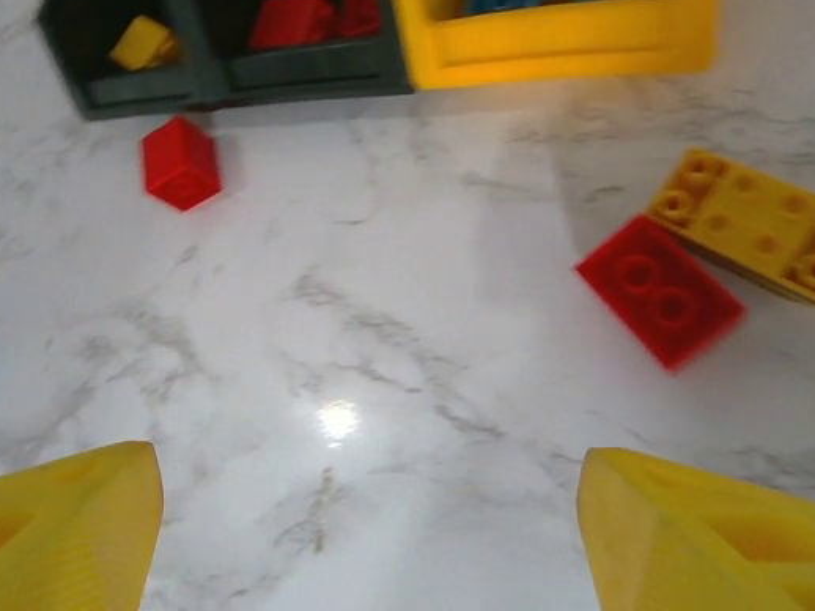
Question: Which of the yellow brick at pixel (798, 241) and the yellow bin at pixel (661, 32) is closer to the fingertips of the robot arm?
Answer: The yellow brick.

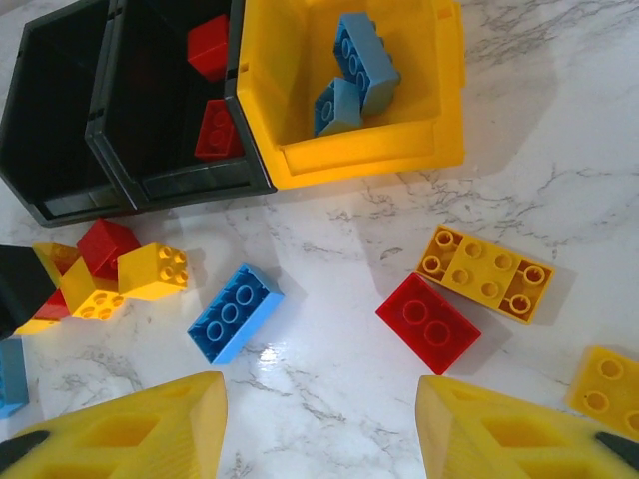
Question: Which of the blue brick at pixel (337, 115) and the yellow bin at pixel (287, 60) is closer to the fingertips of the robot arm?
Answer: The blue brick.

